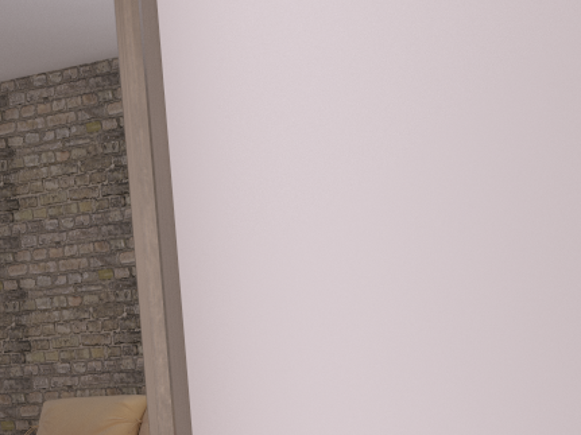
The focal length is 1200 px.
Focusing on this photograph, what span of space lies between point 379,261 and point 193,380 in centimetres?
154

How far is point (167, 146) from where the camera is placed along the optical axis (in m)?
2.31

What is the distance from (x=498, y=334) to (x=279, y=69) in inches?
19.6

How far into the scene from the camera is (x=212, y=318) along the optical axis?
1624 mm

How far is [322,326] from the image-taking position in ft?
2.56

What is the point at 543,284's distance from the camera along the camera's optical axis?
14.7 inches

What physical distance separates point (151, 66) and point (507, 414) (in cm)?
196

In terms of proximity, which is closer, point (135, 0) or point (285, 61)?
point (285, 61)

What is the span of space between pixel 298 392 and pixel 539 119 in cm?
56

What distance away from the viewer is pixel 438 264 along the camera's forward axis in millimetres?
495

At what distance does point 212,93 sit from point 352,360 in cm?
76

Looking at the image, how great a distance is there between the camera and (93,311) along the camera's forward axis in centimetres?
830

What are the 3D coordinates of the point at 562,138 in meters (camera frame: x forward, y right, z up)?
(0.35, 0.08, 0.02)

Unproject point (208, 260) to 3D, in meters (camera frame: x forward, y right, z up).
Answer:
(1.62, -0.11, -0.06)

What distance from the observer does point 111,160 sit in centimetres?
826

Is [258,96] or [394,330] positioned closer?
[394,330]

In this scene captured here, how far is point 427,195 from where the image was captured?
506mm

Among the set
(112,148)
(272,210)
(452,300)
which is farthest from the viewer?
(112,148)

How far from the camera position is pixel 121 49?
4.25 meters

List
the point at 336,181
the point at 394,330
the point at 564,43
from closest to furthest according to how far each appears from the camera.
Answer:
the point at 564,43
the point at 394,330
the point at 336,181

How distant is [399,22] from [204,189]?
108 cm

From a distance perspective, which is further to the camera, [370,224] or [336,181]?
[336,181]

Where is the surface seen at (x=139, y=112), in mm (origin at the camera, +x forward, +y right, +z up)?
(4235, -513, 356)
